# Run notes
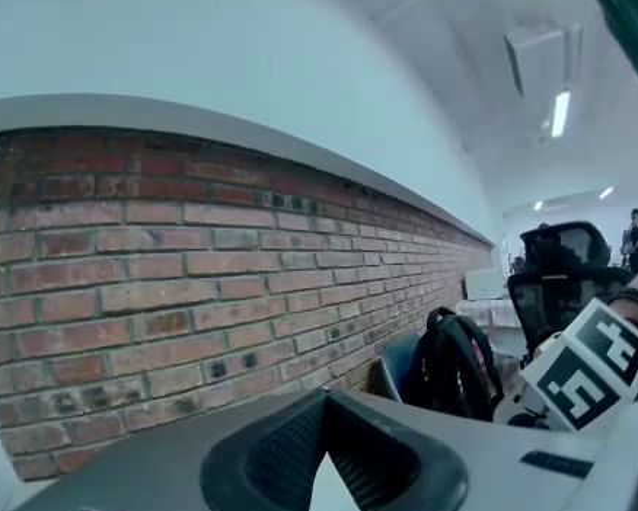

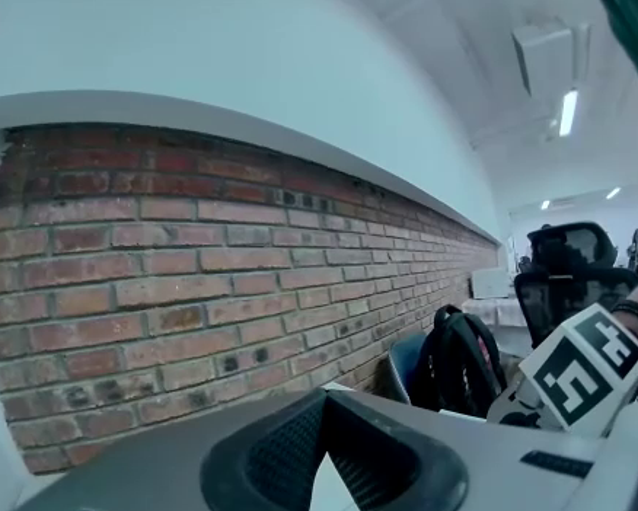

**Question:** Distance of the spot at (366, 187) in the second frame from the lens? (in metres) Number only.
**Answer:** 0.898

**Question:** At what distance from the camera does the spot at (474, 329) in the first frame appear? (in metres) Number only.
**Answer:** 0.619

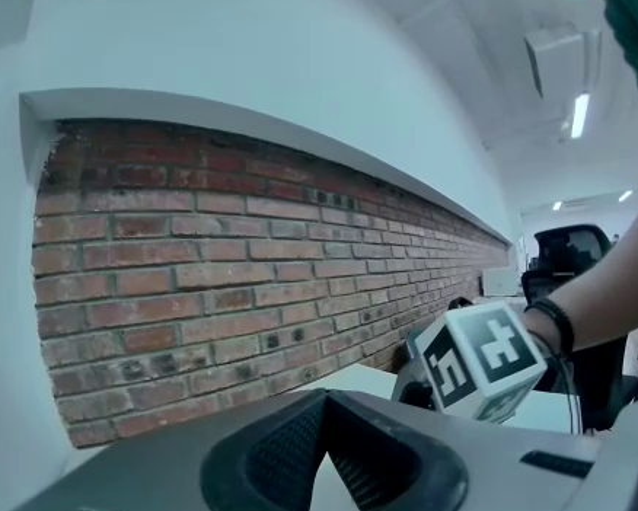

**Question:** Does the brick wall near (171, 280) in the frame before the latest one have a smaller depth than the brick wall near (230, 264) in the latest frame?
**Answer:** yes

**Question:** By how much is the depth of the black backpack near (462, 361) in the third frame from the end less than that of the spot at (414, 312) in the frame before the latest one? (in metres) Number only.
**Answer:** 0.469

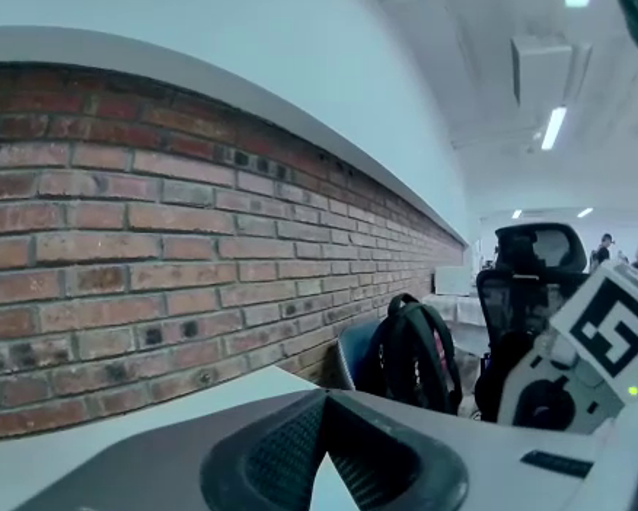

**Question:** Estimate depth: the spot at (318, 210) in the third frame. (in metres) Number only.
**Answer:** 0.690

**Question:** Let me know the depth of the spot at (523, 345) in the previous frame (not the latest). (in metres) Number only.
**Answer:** 0.124

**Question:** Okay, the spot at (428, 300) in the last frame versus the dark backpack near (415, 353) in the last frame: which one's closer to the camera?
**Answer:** dark backpack near (415, 353) in the last frame

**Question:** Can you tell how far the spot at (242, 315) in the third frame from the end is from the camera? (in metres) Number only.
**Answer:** 0.480

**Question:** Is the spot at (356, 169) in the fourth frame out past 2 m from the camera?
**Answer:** no

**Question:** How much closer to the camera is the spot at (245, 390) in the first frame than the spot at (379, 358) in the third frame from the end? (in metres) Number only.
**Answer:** 0.323

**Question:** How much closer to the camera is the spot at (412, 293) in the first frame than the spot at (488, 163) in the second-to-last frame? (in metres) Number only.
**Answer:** 1.470

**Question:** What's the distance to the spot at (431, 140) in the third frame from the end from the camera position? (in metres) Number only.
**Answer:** 1.226

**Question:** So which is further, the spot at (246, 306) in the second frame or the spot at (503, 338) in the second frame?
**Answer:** spot at (503, 338) in the second frame

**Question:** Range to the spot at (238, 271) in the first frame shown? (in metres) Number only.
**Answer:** 0.504

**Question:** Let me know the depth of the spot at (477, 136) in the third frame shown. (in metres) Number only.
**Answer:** 2.360

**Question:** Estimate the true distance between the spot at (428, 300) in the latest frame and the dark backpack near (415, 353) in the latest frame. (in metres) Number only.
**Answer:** 1.216

